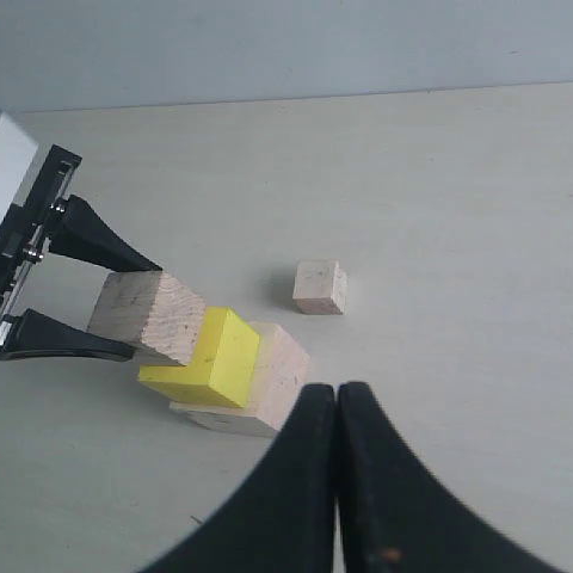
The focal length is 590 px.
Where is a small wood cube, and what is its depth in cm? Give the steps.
Pixel: (148, 310)
Edges: (100, 295), (198, 334)
Size in pixels = √((198 − 100)² + (334 − 295)²) = 105 px
Real size ≈ 6.9 cm
Distance from the camera = focal length × real size ÷ size in pixels = 590 × 6.9 ÷ 105 = 38.8 cm
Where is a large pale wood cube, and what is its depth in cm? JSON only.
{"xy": [278, 379], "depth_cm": 48.7}
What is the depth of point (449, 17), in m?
0.574
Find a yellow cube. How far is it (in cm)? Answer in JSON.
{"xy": [217, 375], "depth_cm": 42.1}
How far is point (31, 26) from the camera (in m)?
0.733
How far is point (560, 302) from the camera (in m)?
0.499
